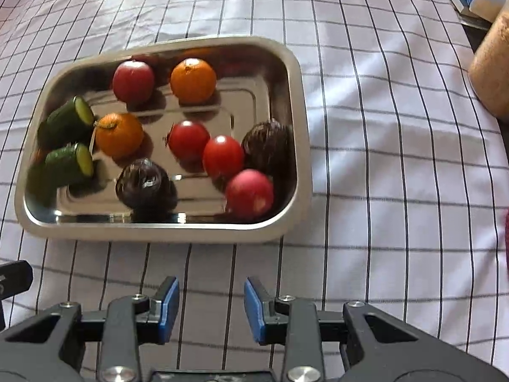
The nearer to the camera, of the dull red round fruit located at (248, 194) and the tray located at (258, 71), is the dull red round fruit.
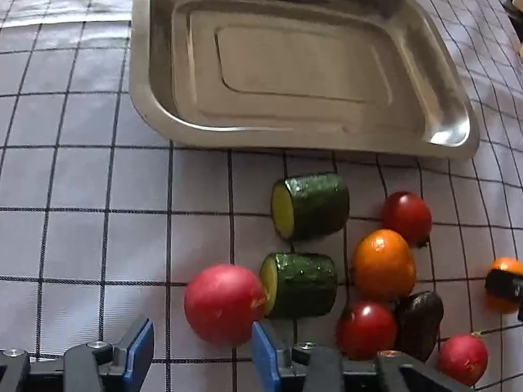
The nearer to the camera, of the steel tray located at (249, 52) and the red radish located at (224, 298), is the red radish.
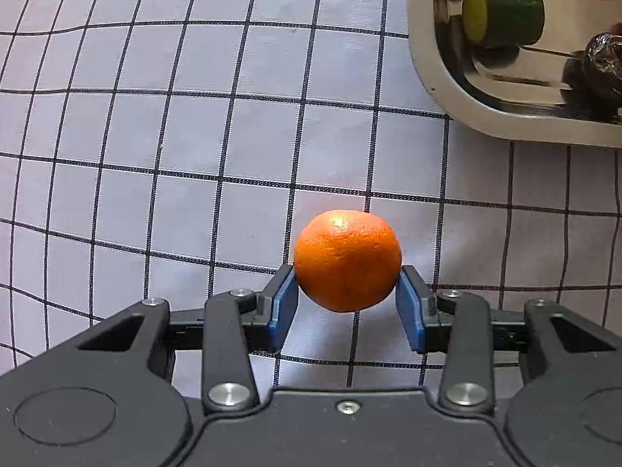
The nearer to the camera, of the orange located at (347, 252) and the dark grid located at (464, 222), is the orange.
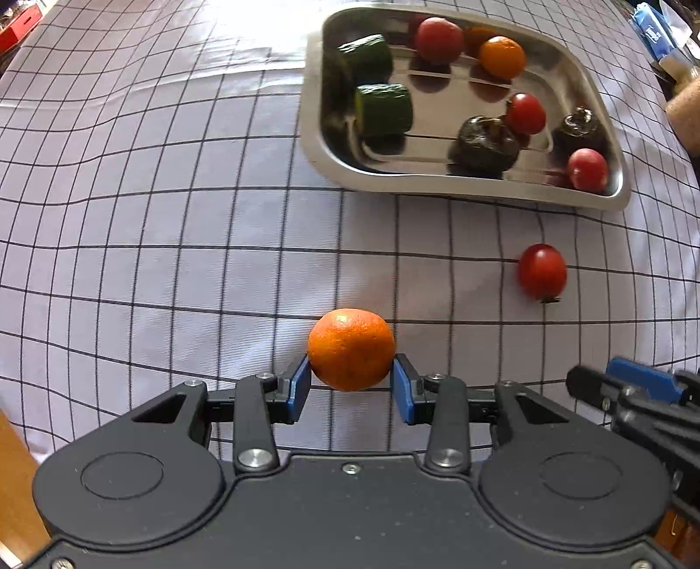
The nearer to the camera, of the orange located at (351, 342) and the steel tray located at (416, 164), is the orange.
